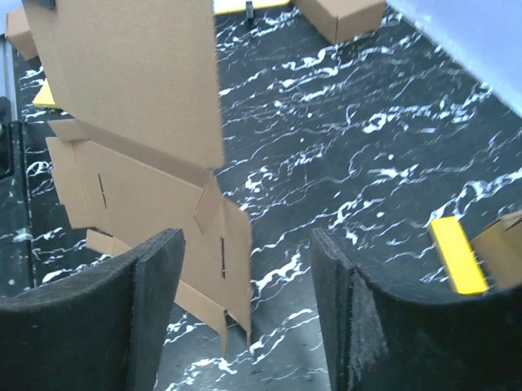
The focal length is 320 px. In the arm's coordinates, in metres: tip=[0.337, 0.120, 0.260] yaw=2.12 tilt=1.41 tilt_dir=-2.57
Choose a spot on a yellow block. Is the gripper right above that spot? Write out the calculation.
Yellow block: at (455, 252)
Where the gripper would land: (278, 322)
Offset right in the image ≈ 0.203 m
Offset up in the image ≈ 0.064 m
Image right, in the arm's axes = (cos(yaw), sin(yaw)) = (cos(2.12), sin(2.12)) = (-0.522, 0.853)
Image up, in the arm's axes = (-sin(yaw), cos(yaw)) = (-0.853, -0.522)
Move = offset right × image right + offset up × image up = 0.203 × (-0.522, 0.853) + 0.064 × (-0.853, -0.522) = (-0.161, 0.140) m
New position = tip + move = (0.337, 0.120) + (-0.161, 0.140) = (0.176, 0.260) m
Length of the move = √((-0.161)² + 0.140²) = 0.213 m
Lined up (within 0.02 m)? 0.213 ≥ 0.02, so no
